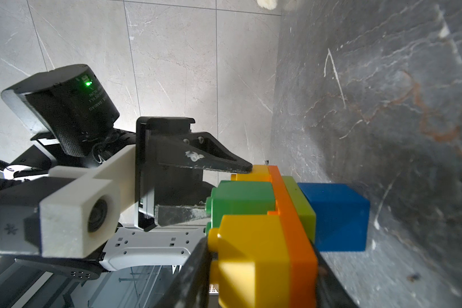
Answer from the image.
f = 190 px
Estimate the sideways and vertical offset of the green brick at (306, 213) from the gripper's line of sight. (Unit: centimetres) Answer: 2.4 right, 1.0 up
In which direction and by how much should the end effector translate sideways to align with the blue brick at (340, 206) in centimetres? Answer: 5.0 right
How much farther forward along the gripper's pointing direction is the green brick at (306, 213) than the fingertips in centimetres? Leave out the unit. Answer: 1.0
What forward advance puts the fingertips level with the blue brick at (340, 206) in centimetres? Leave out the unit. Answer: 2.8
